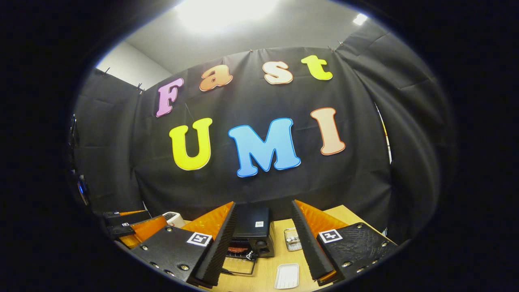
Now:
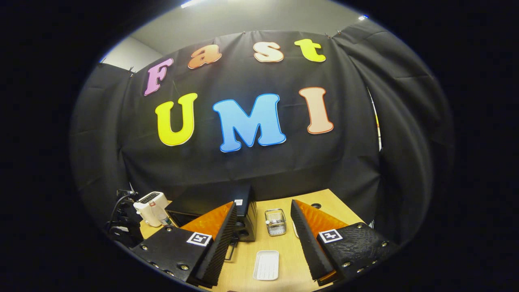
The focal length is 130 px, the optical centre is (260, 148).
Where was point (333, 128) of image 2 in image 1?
[345, 148]
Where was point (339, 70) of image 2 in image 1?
[346, 86]
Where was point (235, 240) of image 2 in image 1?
[256, 257]
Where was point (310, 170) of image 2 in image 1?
[325, 189]
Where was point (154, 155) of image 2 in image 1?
[169, 177]
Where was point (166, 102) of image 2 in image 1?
[180, 126]
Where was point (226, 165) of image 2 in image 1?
[243, 189]
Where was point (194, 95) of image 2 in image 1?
[209, 120]
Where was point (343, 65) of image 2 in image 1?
[349, 80]
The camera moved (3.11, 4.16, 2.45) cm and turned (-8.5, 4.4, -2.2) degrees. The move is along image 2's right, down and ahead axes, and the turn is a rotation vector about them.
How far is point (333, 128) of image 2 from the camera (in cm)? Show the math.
In image 1: (345, 148)
Lens distortion: too large to triangulate
Depth: about 64.8 cm
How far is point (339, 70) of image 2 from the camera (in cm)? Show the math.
In image 1: (346, 86)
Lens distortion: too large to triangulate
Depth: about 59.4 cm
